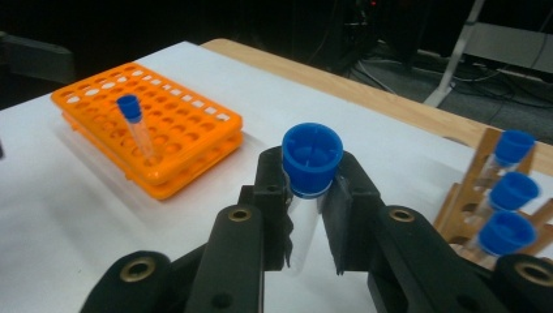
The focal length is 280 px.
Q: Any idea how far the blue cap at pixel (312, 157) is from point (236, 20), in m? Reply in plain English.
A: Point (236, 20) lies at a distance from the blue cap at pixel (312, 157) of about 1.64 m.
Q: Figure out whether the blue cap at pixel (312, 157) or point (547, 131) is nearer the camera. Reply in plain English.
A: Out of point (547, 131) and the blue cap at pixel (312, 157), closest to the camera is the blue cap at pixel (312, 157).
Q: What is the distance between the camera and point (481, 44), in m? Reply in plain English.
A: The camera's distance to point (481, 44) comes out to 1.37 m.
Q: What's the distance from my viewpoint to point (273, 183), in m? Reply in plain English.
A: Along the camera's viewing axis, point (273, 183) is 0.08 m out.
